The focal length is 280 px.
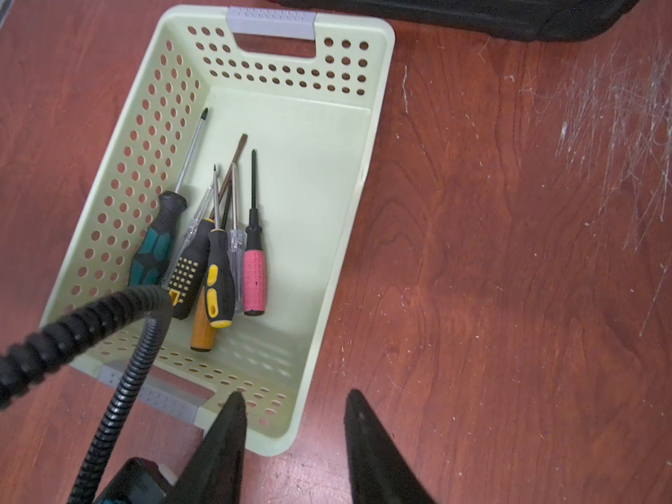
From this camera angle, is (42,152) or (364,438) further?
(42,152)

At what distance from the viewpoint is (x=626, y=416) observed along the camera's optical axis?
241 millimetres

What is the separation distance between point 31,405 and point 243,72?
391 millimetres

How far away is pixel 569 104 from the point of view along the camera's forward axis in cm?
28.7

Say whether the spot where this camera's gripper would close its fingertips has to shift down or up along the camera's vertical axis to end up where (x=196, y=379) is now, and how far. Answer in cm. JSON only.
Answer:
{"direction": "down", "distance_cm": 4.1}

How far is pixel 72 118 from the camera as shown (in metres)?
0.324

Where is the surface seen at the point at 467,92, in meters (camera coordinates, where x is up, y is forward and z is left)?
(0.146, 0.294, -0.126)

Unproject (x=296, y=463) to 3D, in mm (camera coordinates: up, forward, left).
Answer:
(-166, 238, 35)

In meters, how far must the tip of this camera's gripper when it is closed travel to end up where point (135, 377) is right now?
0.065

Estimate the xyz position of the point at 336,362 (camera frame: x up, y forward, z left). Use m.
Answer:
(-0.091, 0.251, 0.002)

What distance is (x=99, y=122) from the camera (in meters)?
0.319

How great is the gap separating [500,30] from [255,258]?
1.008ft

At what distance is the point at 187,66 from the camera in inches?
10.84

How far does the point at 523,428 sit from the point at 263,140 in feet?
1.084

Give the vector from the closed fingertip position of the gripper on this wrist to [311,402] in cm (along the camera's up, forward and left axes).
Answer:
(-7.2, 15.2, 1.2)

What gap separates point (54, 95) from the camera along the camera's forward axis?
0.333 meters

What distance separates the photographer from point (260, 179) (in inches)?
11.21

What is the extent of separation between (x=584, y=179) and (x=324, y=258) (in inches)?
9.27

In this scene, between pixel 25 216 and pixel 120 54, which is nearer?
pixel 25 216

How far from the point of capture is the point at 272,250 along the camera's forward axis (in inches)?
10.67

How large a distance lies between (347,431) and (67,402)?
32.8 cm

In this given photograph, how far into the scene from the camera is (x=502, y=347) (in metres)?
0.252

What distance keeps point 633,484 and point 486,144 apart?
264mm

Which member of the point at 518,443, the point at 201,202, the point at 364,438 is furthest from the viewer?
the point at 201,202

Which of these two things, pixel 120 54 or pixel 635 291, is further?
pixel 120 54

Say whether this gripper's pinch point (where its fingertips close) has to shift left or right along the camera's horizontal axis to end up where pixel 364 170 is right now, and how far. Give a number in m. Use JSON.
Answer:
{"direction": "right", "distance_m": 0.030}

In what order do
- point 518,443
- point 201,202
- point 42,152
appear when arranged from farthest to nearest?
point 42,152 > point 201,202 > point 518,443
